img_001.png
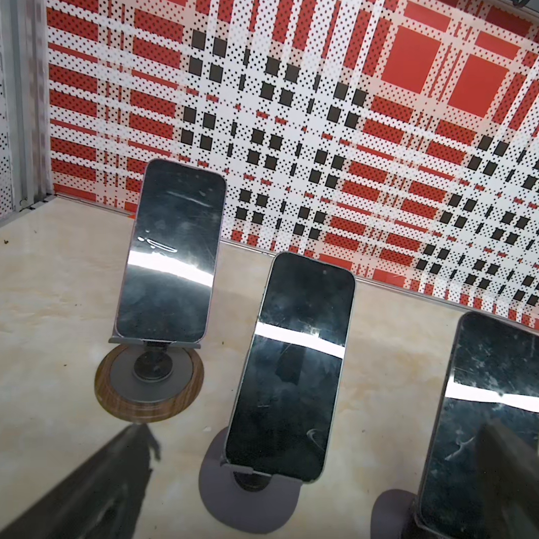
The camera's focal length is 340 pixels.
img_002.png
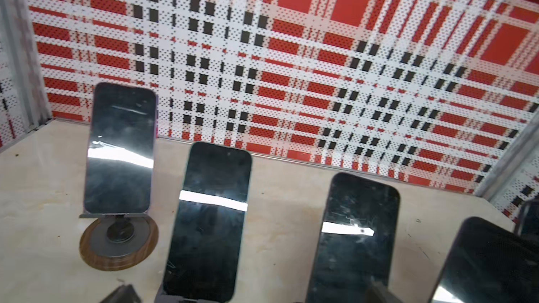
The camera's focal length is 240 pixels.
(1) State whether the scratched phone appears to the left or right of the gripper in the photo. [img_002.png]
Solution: right
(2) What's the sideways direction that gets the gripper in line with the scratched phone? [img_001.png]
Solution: left
